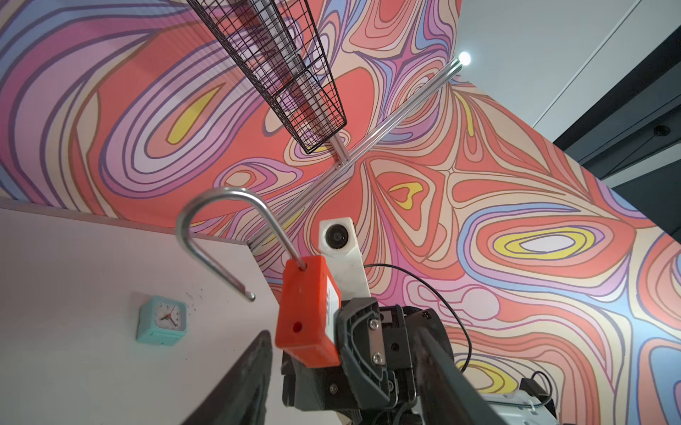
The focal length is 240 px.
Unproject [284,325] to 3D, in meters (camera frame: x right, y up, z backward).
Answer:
(-0.025, -0.047, -0.104)

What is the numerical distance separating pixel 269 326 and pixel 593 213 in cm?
91.1

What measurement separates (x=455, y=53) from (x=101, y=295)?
109.3 cm

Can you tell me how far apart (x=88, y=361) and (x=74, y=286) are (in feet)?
0.345

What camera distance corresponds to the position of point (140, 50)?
0.339m

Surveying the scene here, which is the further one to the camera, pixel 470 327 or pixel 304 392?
pixel 470 327

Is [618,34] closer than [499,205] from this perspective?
No

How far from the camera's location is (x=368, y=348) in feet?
0.546

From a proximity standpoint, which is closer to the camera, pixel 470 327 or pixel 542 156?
pixel 470 327

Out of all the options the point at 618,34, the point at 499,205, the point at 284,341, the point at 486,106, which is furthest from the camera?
the point at 618,34

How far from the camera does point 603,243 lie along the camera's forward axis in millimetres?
613

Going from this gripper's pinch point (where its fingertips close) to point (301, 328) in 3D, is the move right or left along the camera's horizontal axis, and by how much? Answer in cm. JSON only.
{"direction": "left", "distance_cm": 1.7}

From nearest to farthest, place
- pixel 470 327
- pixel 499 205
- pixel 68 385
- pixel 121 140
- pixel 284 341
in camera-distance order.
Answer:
pixel 284 341
pixel 68 385
pixel 121 140
pixel 470 327
pixel 499 205

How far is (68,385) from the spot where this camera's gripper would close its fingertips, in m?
0.385

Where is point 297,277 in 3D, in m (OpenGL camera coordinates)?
(-0.022, -0.031, -0.115)

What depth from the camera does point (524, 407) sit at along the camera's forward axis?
0.302m

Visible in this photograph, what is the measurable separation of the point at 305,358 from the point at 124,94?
462 mm

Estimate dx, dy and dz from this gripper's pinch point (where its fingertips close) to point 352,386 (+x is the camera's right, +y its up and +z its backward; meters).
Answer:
(0.006, -0.044, -0.042)

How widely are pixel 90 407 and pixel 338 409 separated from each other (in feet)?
1.062

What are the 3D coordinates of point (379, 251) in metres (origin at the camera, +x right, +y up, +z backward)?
(0.119, -0.129, -0.764)

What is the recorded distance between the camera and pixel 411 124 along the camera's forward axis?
84.0 centimetres

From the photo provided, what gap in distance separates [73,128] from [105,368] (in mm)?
320

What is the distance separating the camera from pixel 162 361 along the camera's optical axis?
1.209 feet

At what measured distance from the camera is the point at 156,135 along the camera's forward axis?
0.432 m

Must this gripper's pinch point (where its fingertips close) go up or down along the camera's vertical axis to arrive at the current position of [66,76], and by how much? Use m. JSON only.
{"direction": "up", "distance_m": 0.213}

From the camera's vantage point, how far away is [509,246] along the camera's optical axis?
2.187 ft

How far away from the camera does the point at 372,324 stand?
17.9cm
